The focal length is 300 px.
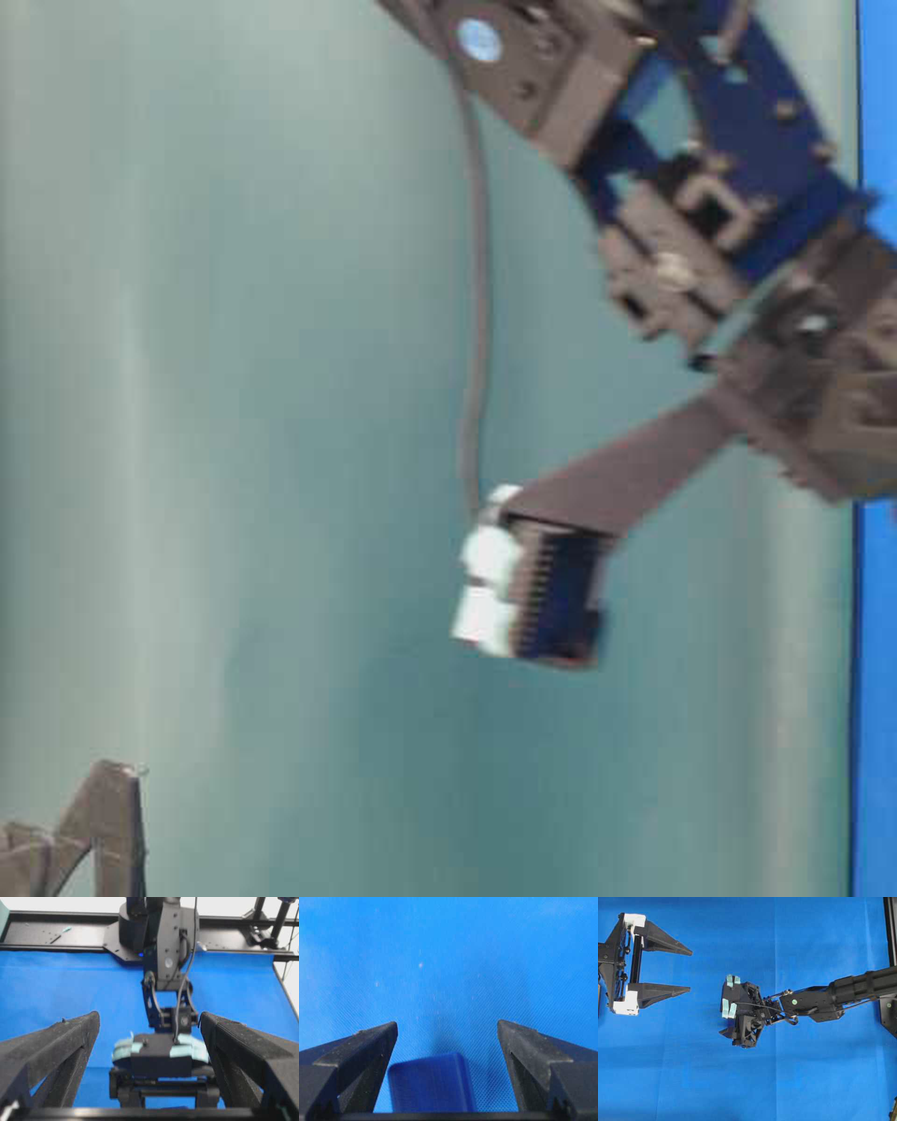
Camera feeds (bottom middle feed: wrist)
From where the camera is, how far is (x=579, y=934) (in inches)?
7.89

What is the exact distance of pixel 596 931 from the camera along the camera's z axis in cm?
19.9

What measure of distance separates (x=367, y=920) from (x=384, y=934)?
19 mm

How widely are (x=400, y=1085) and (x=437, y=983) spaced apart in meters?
0.081

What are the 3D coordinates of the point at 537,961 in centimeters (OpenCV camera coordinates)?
(6.0, -3.4, 20.0)

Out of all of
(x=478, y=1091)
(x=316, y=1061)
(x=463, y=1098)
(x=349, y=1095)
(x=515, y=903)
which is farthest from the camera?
(x=515, y=903)

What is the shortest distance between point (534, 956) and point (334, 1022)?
14.5cm

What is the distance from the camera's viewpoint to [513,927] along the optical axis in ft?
0.681

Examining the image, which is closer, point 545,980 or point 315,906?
point 545,980

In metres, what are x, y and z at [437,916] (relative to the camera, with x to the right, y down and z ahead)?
(-0.006, -0.069, 0.215)

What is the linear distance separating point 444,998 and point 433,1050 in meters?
0.035

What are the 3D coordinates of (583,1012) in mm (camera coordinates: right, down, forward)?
(85, -1, 188)

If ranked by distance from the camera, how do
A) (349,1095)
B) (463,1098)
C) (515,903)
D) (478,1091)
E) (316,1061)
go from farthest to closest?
(515,903), (478,1091), (463,1098), (349,1095), (316,1061)

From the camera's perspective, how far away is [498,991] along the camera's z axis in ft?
0.649

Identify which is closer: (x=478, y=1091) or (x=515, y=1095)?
(x=515, y=1095)

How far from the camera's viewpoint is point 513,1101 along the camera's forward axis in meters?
0.184

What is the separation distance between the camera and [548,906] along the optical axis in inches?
8.16

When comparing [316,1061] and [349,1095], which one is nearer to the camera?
[316,1061]

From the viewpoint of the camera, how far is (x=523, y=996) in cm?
19.5

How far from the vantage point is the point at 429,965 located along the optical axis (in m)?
0.210

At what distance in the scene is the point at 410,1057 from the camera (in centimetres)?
19.9

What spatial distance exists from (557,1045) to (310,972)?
187 mm

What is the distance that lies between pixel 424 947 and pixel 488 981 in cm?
5.1
